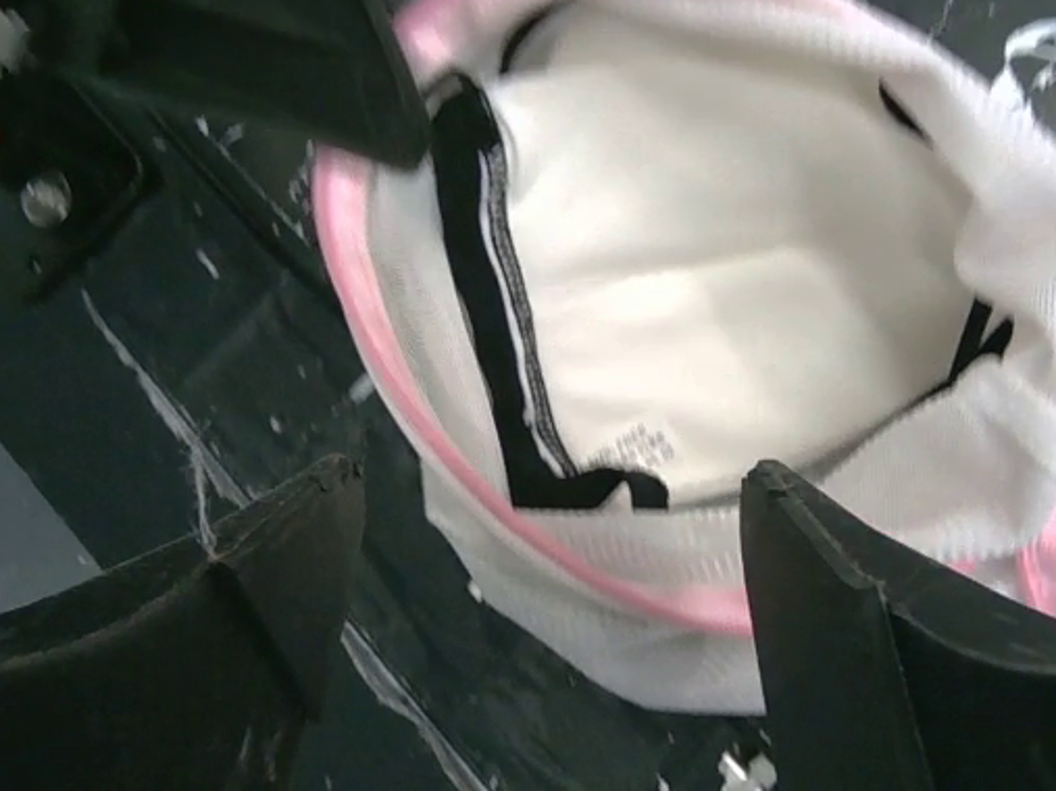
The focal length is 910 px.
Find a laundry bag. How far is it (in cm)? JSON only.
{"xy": [736, 250], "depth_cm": 23.8}
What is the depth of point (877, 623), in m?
0.082
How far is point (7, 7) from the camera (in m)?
0.151
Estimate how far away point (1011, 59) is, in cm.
27.3
